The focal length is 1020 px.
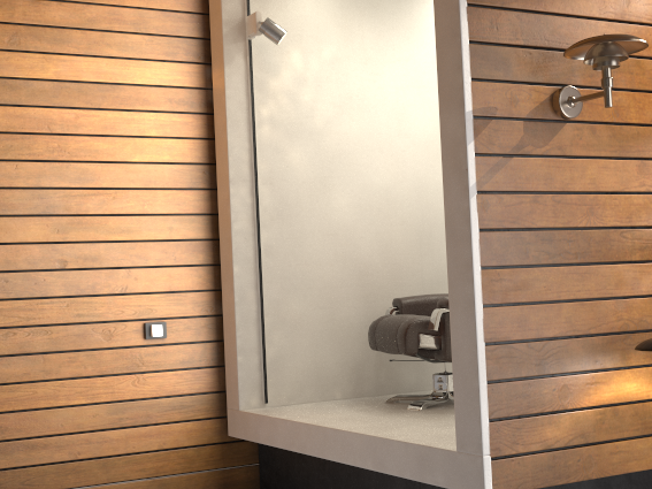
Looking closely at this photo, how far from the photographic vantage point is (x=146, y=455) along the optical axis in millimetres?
5088

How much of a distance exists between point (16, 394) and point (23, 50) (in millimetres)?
1669

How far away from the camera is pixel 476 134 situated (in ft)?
12.0

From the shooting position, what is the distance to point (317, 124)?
18.2 feet

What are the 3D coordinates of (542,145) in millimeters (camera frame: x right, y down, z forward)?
(791, -363, 3834)

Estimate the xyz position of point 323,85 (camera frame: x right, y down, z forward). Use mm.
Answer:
(-15, -863, 5571)

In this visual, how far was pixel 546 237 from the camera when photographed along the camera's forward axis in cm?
382

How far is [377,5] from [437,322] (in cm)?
197

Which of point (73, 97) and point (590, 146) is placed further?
point (73, 97)

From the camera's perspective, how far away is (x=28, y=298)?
15.9 feet

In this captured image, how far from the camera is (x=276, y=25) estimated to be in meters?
5.17

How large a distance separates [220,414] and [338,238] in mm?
1142

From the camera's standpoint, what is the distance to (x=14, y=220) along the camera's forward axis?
15.8 feet

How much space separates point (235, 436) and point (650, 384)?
213 centimetres

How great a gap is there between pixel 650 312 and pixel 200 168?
2.39 meters

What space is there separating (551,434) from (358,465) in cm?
87

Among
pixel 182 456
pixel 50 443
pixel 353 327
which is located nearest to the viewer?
pixel 50 443

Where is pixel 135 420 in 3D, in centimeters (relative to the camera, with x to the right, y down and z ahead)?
(-96, 89, 507)

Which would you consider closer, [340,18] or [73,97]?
[73,97]

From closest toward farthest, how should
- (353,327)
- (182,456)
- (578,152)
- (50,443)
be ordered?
(578,152)
(50,443)
(182,456)
(353,327)

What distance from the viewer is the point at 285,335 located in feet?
17.6

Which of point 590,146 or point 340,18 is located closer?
point 590,146

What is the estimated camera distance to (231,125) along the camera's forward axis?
526 cm
